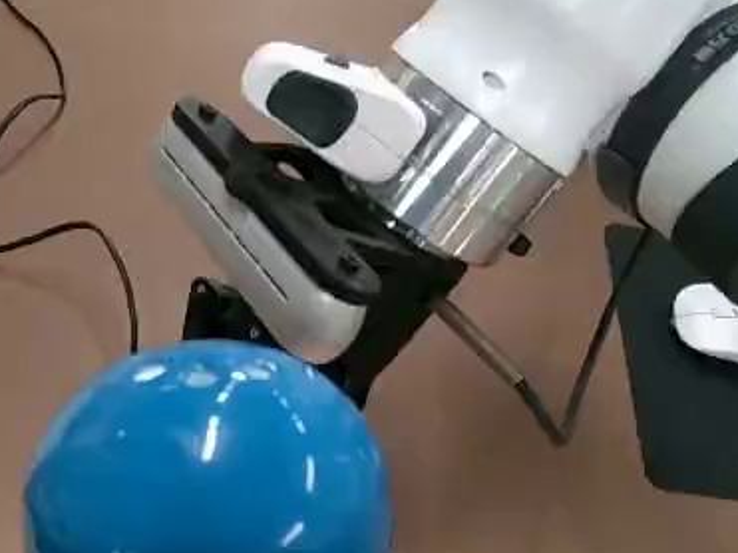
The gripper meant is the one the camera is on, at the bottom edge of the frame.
From the tips of the fingers, how far is it to the lampshade near x=207, y=494?
Answer:
5.4 cm
